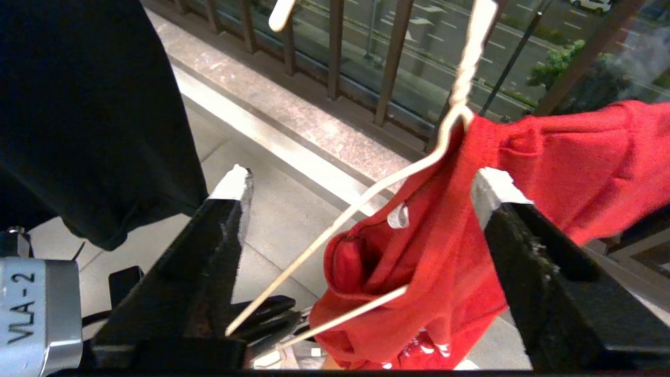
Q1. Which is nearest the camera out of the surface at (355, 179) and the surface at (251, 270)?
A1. the surface at (355, 179)

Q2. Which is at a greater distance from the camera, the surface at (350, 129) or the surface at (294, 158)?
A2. the surface at (294, 158)

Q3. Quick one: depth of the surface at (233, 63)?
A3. 92.4 cm

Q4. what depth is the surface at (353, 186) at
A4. 90.5 cm

